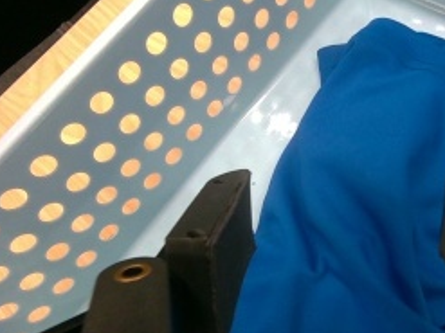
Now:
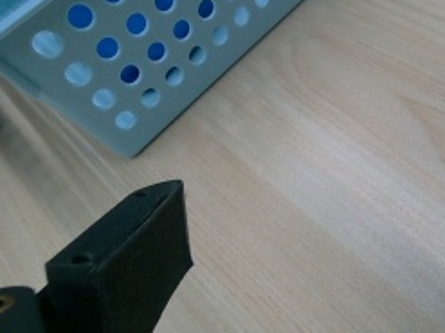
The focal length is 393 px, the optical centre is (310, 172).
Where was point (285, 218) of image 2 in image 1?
out of view
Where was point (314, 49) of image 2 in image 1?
out of view
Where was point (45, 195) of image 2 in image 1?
out of view
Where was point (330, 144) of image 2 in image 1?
out of view
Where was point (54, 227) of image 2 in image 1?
out of view
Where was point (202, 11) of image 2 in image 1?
out of view
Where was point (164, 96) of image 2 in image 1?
out of view
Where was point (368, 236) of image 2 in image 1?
out of view
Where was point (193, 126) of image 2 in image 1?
out of view
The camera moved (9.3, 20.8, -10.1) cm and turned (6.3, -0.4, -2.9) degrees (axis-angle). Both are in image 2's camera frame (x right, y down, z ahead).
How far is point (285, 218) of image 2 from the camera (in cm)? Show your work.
In image 1: out of view, so can't triangulate
Depth by eye: about 16.3 cm
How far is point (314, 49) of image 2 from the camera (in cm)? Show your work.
In image 1: out of view, so can't triangulate
Depth by eye: about 20.4 cm
